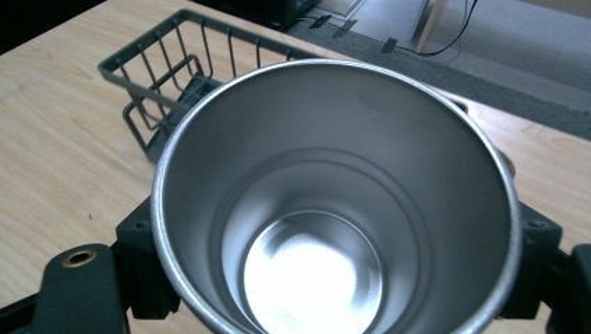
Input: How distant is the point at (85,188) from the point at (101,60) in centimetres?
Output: Roughly 19.0cm.
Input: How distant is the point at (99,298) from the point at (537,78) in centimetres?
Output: Roughly 187.7cm.
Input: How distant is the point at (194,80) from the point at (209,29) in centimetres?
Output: Roughly 16.8cm.
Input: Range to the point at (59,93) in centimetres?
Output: Roughly 33.5cm.
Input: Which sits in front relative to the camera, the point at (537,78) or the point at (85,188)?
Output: The point at (85,188).
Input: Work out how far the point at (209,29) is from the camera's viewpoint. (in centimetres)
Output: Roughly 41.5cm.
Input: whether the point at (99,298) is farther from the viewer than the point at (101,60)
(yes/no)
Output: No.
